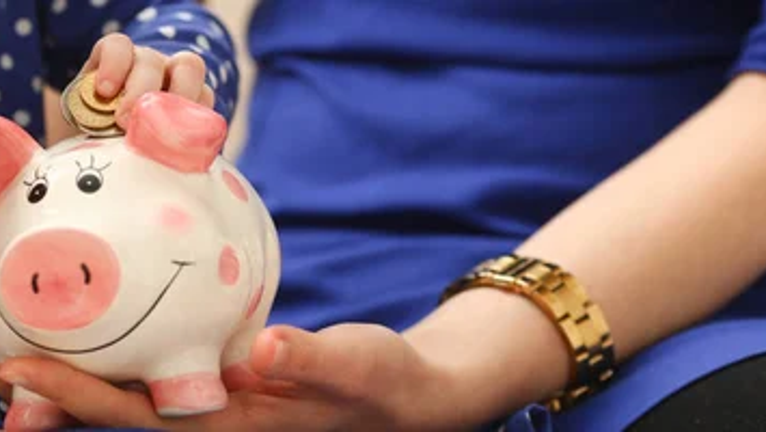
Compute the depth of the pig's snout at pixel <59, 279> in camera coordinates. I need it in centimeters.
75.1 centimeters, roughly.
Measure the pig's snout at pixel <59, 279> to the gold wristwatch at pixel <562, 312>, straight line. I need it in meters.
About 0.276 meters apart.
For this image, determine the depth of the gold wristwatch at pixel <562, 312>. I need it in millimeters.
Estimated at 953 millimeters.
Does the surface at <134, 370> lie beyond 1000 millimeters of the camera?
no
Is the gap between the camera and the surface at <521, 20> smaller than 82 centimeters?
no
